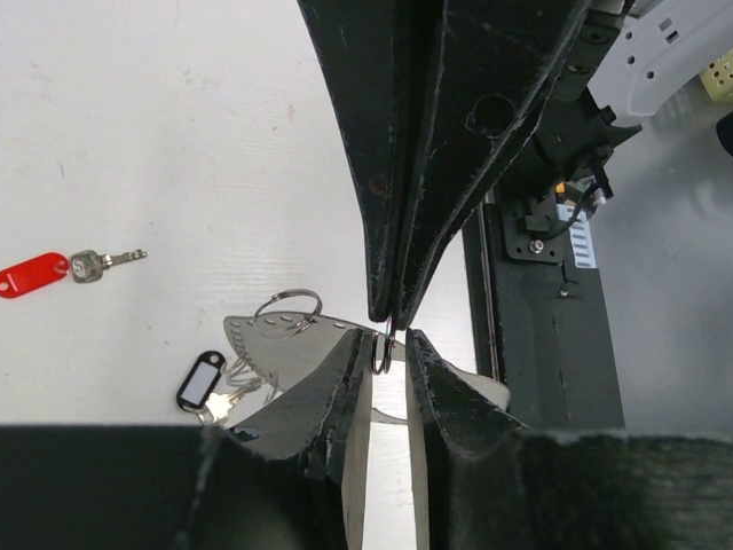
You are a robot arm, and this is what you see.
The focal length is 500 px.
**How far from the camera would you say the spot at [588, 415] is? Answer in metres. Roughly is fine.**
about 0.46 m

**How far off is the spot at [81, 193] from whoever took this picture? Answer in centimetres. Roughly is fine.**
about 40 cm

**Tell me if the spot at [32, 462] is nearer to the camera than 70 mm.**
yes

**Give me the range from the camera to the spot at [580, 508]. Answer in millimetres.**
about 30 mm

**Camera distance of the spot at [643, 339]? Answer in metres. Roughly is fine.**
about 0.51 m

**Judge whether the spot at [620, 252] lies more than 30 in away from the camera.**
no

